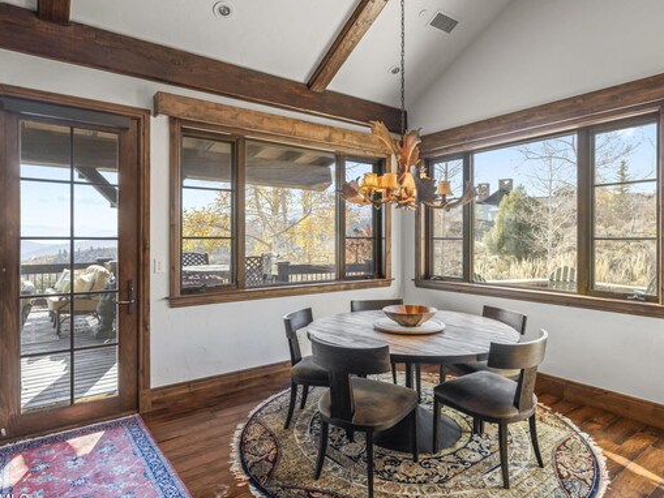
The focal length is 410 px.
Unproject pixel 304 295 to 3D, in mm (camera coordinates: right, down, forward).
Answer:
(-282, 488, 4382)

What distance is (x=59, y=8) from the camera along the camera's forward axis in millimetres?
2996

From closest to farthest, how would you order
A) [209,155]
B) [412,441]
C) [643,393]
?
[412,441] → [643,393] → [209,155]

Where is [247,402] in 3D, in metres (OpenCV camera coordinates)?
(-0.73, 1.33, 3.64)

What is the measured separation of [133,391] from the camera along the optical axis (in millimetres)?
3487

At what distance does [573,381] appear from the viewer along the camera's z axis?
3520mm

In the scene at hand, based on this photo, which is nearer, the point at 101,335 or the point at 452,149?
the point at 101,335

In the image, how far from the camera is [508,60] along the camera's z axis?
3.99m

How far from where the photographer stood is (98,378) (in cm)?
338

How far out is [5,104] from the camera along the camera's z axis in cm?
298

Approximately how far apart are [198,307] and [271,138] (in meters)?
1.77

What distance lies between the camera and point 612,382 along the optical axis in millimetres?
3276

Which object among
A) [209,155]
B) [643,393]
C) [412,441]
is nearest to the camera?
[412,441]

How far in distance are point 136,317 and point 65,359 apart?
55 cm

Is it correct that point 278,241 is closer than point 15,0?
No

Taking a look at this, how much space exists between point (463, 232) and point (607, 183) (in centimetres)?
152

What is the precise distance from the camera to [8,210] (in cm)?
304

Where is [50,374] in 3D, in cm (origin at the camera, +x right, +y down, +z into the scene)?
(-211, 94, 321)

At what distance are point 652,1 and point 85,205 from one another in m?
4.62

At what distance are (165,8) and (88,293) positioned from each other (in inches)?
90.5

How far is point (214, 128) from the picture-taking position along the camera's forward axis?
3.81 m

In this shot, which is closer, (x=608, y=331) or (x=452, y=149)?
(x=608, y=331)

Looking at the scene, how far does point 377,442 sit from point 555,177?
2.84 meters
